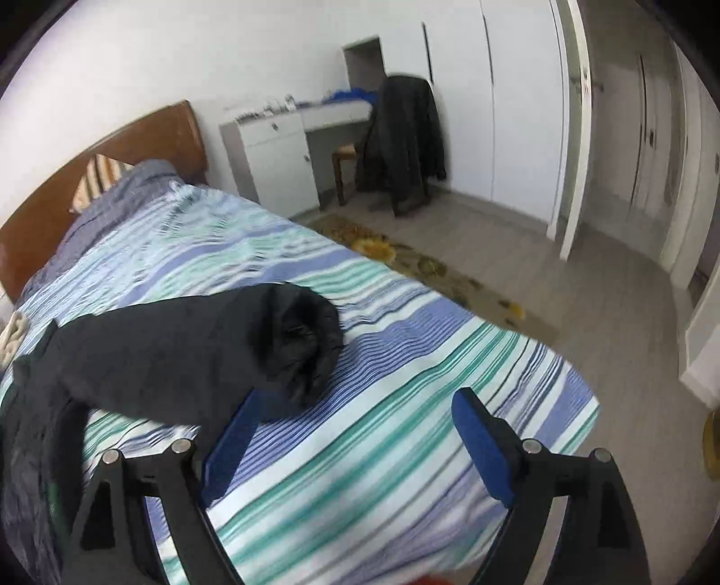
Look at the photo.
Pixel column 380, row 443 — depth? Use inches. 6.9in.
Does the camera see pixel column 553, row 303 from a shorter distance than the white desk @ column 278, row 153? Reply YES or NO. YES.
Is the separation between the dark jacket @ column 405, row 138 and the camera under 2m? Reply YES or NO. YES.
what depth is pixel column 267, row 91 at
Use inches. 56.6in.
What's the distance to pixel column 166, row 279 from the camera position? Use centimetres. 40.3cm.
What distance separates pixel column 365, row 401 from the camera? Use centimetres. 20.2cm.
